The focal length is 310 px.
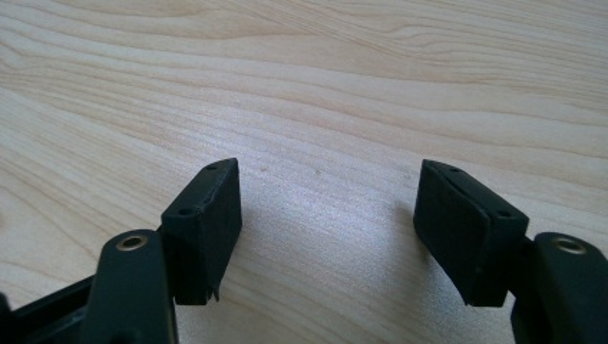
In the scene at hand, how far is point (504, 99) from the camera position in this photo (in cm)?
13.3

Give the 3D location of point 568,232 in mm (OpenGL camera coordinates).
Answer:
(90, -21, -105)

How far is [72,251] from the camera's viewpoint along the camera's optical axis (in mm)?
101

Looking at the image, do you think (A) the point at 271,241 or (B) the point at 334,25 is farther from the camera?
(B) the point at 334,25

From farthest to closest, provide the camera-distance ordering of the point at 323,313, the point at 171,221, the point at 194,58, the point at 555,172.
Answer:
the point at 194,58 → the point at 555,172 → the point at 323,313 → the point at 171,221

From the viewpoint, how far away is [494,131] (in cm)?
12.5

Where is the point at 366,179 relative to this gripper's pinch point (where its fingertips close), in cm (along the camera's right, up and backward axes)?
(1.4, 0.4, -0.2)

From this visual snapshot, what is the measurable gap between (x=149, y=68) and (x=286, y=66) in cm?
6.2

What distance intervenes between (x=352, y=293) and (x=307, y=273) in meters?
0.015

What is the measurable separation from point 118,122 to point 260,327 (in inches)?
3.85

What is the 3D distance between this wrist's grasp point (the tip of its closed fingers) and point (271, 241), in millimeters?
27

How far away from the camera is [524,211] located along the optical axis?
0.110 meters

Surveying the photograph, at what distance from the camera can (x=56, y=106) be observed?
13.0 centimetres

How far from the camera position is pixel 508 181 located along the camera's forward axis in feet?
0.374

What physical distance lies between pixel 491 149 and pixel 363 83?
5.8cm

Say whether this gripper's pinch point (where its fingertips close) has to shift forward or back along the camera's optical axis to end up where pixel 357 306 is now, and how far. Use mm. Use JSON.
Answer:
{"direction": "back", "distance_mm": 19}

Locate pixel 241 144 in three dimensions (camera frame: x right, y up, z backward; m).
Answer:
(-0.024, 0.011, -0.122)

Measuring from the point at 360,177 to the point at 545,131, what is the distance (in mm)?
80

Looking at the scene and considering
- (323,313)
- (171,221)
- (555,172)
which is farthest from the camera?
(555,172)

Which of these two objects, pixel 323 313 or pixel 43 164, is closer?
pixel 323 313

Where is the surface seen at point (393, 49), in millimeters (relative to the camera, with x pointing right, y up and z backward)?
(43, 58, -148)

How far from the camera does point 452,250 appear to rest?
7.4 cm

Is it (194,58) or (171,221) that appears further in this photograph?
(194,58)

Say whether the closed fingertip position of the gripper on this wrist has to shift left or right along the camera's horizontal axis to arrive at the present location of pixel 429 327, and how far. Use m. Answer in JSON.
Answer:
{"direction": "right", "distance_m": 0.028}

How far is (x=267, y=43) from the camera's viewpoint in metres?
0.150

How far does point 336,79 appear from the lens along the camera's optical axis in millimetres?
138

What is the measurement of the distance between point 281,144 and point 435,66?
81mm
